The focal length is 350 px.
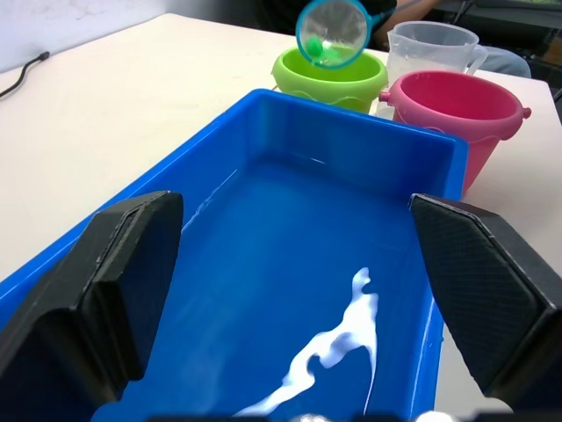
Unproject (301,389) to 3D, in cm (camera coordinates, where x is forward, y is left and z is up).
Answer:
(18.6, -1.1, -9.7)

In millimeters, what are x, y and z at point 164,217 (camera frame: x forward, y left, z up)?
(81, 28, -2)

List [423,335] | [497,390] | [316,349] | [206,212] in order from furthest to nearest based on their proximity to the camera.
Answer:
[206,212]
[316,349]
[423,335]
[497,390]

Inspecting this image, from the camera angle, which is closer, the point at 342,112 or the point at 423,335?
the point at 423,335

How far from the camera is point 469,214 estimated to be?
2.94 inches

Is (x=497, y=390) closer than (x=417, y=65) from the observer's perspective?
Yes

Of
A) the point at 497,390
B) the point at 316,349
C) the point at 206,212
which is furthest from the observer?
the point at 206,212

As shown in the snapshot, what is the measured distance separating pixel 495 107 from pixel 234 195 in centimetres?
25.2

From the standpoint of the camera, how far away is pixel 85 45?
0.66 m

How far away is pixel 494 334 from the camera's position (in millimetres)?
65

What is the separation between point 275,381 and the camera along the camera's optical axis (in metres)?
0.19

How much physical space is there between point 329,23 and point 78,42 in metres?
0.54

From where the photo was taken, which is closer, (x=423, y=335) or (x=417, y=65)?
(x=423, y=335)

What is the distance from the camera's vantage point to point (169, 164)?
236mm

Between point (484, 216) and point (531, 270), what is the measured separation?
0.053 feet

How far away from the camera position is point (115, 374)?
2.58 inches

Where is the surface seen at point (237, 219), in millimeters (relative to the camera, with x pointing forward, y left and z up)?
(283, 36, -7)

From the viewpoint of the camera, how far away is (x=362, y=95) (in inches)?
12.71

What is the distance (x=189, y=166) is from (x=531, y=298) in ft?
0.77

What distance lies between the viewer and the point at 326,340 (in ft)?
0.68

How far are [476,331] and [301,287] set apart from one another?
0.17 meters

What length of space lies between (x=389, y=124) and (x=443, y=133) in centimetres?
4.4

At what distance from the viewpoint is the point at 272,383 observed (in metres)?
0.19
